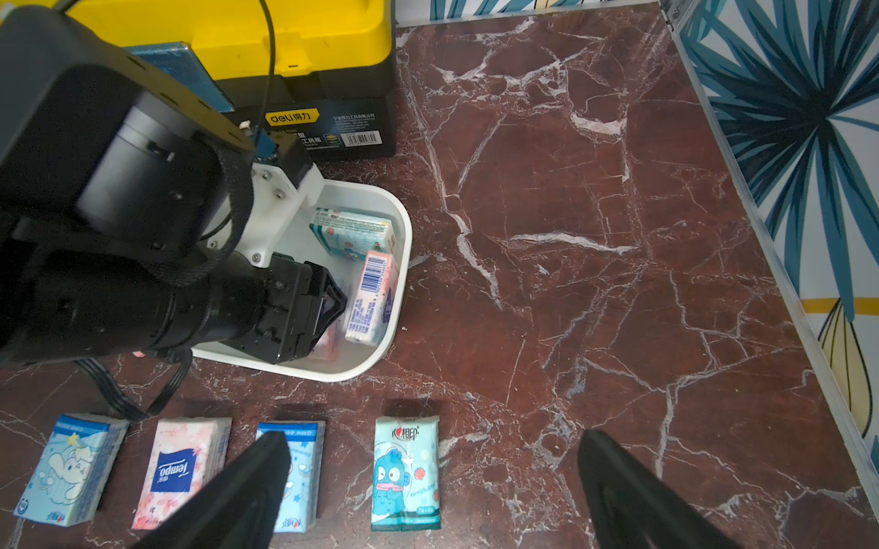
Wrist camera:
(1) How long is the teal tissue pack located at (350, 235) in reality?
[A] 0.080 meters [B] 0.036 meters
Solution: A
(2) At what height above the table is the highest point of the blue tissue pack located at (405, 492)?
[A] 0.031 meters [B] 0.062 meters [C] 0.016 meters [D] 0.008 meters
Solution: A
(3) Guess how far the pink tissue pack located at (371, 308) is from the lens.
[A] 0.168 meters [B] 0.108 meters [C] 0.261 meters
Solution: C
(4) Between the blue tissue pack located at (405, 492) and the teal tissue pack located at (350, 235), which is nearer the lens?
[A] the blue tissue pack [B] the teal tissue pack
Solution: A
